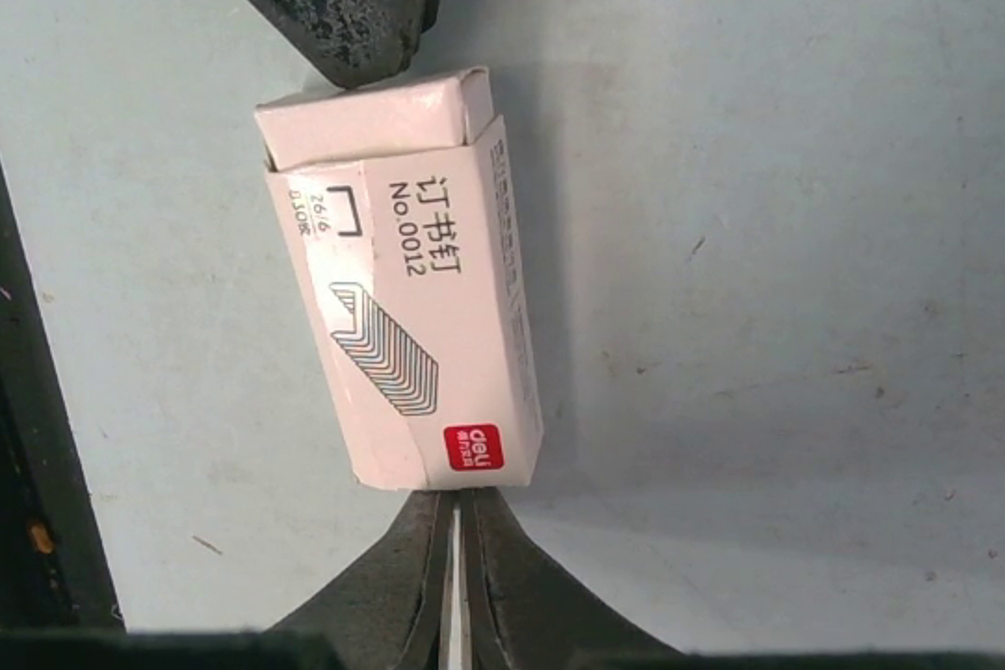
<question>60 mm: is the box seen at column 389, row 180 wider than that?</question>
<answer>No.</answer>
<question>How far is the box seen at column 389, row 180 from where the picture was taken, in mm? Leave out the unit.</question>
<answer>102</answer>
